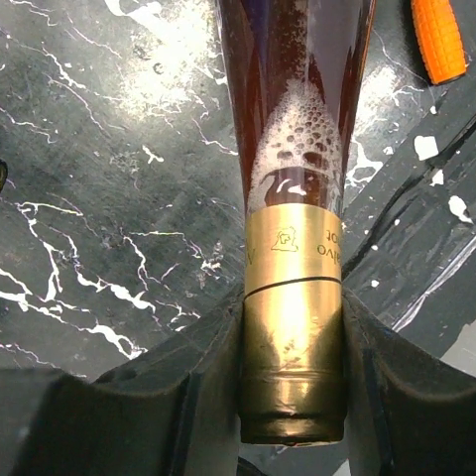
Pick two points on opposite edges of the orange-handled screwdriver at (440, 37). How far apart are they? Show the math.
Actual span ≈ 2.8 cm
Edge pixels: (418, 43), (459, 33)
Apparent span = √((459 - 418)² + (43 - 33)²) = 42 px
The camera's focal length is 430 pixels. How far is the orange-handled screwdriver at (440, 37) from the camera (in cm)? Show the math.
Distance from the camera = focal length × actual span / apparent span = 430 × 2.8 / 42 = 28.7 cm
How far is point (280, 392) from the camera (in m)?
0.11
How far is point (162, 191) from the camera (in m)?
0.30
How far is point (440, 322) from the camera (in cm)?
36.6
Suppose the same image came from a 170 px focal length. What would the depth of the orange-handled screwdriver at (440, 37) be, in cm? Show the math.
Distance from the camera = focal length × actual span / apparent span = 170 × 2.8 / 42 = 11.3 cm
